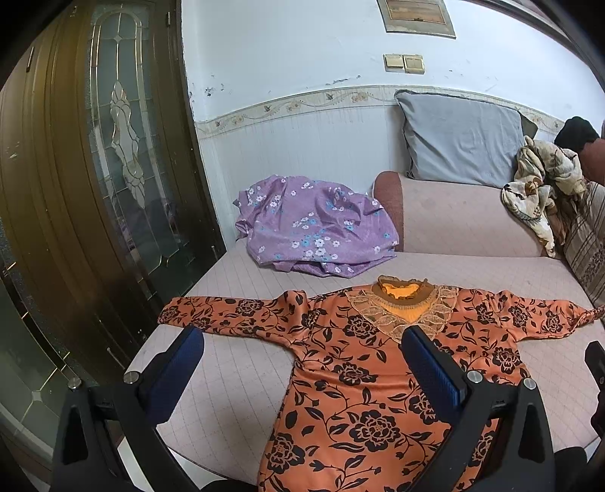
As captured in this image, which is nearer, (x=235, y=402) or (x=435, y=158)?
(x=235, y=402)

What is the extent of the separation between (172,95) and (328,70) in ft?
2.441

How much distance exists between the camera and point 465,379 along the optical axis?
0.061 metres

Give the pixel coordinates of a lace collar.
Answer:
(385, 320)

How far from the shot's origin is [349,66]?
2.342 ft

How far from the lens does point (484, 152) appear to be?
0.616 meters

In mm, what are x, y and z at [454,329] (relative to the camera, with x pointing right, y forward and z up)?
(325, 399, -146)

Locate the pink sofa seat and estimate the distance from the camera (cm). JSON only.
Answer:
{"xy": [242, 363], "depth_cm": 41.5}

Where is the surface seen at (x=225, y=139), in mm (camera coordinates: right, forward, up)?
(-402, 1056, 631)

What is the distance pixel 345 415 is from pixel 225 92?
52.76 inches

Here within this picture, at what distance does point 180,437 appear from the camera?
0.272 meters

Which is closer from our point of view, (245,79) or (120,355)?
(120,355)

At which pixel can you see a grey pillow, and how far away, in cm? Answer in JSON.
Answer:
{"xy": [461, 144], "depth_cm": 64.4}

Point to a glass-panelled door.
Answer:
(113, 151)

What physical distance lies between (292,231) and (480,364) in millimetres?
633

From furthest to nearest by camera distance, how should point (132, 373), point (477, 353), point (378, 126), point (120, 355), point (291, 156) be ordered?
point (291, 156) > point (378, 126) > point (120, 355) > point (477, 353) > point (132, 373)

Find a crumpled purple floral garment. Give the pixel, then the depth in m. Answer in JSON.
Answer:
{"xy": [313, 226], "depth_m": 0.724}

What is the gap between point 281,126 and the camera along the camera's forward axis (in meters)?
0.950

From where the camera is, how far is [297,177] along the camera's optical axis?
93.1cm

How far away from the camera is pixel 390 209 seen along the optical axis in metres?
0.733

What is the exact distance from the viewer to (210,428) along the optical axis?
11.51 inches

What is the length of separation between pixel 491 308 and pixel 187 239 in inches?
48.00
